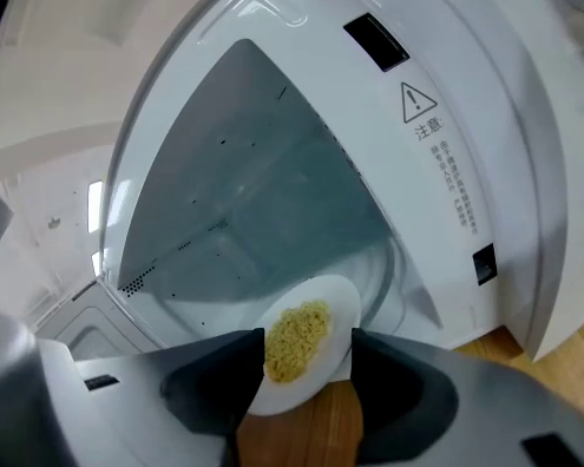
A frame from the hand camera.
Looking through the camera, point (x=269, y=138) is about 21.6cm away.
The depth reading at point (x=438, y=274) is 6.5cm.
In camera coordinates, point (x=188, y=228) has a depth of 27.0cm.
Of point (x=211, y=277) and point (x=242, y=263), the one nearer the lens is point (x=211, y=277).
